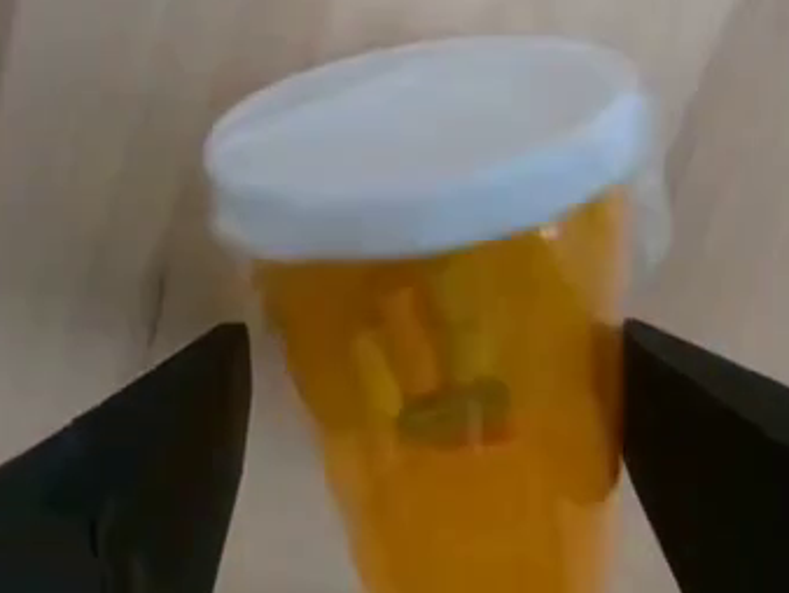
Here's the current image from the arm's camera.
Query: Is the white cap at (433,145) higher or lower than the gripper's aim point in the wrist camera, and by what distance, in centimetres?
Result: up by 3.5
